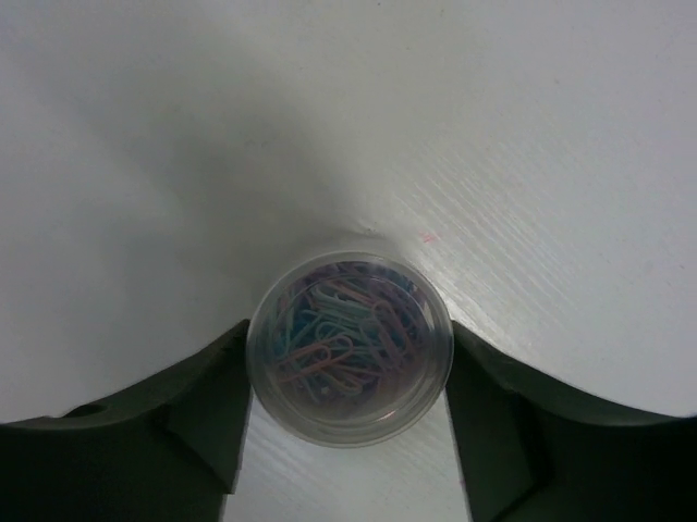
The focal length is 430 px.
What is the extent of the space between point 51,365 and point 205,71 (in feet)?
0.424

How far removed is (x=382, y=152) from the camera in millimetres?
169

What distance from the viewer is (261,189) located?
16.6cm

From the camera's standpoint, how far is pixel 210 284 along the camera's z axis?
0.553 feet

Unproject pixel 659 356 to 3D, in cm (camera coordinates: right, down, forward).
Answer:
(13.5, 4.1, 18.8)

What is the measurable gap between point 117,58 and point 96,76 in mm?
10

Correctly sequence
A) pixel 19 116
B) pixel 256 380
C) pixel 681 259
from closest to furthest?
pixel 256 380 → pixel 19 116 → pixel 681 259

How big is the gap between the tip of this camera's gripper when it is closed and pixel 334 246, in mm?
38

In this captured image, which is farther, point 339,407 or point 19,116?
point 19,116

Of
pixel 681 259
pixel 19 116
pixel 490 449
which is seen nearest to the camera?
pixel 490 449

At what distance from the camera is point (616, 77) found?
174 millimetres

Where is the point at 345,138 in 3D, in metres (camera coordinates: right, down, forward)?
(-0.003, -0.049, 0.167)

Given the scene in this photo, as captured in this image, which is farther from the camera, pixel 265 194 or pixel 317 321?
pixel 265 194

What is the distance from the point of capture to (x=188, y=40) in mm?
159

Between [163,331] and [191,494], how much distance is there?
0.310 feet

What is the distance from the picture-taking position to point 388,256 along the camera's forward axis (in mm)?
172

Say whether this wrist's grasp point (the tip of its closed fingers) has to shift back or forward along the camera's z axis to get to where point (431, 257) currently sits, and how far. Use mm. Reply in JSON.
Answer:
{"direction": "forward", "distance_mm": 26}

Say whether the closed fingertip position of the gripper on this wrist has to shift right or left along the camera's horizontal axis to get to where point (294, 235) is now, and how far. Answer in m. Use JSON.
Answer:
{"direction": "left", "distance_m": 0.021}

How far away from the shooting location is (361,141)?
0.168 meters

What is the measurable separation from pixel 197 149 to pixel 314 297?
76 millimetres

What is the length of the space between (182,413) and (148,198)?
0.108 m

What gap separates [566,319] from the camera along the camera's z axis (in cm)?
18.2

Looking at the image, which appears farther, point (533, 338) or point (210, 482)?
point (533, 338)

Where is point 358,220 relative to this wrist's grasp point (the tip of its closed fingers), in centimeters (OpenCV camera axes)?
(0.4, -4.1, 2.2)

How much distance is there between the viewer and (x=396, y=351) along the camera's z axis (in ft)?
0.449

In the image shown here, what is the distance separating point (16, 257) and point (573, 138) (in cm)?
22.5

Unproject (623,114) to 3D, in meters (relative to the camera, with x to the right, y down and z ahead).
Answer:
(0.112, -0.062, 0.176)
